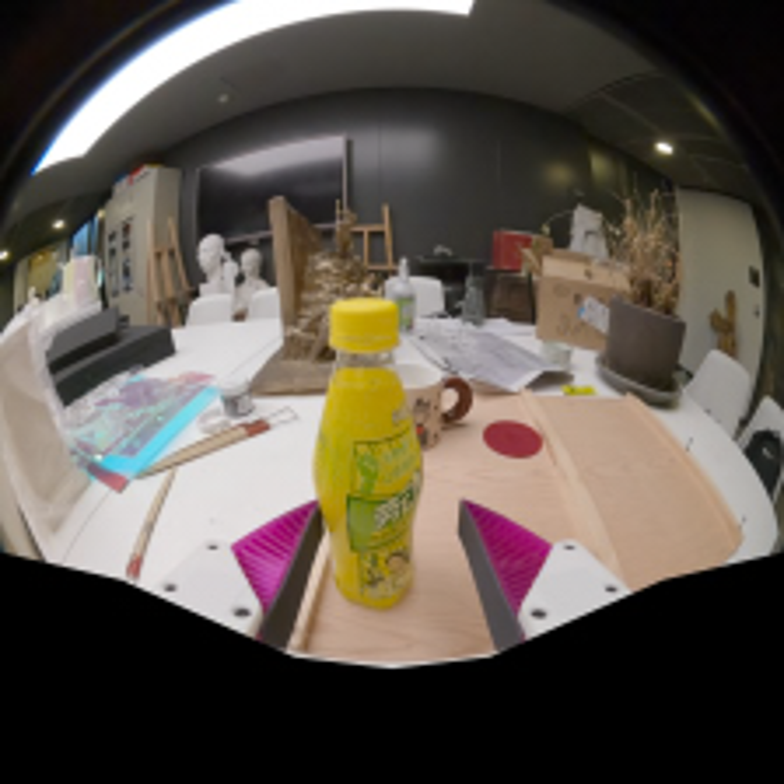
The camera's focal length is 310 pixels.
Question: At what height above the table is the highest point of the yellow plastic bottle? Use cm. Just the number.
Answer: 22.5

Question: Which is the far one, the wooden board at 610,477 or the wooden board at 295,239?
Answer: wooden board at 295,239

